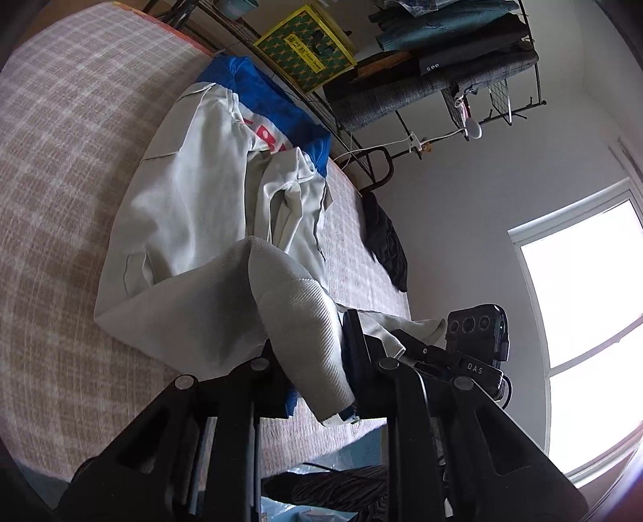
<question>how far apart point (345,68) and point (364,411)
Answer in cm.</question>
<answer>They're about 105.5 cm apart.</answer>
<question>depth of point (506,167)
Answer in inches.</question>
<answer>Its depth is about 46.9 in.</answer>
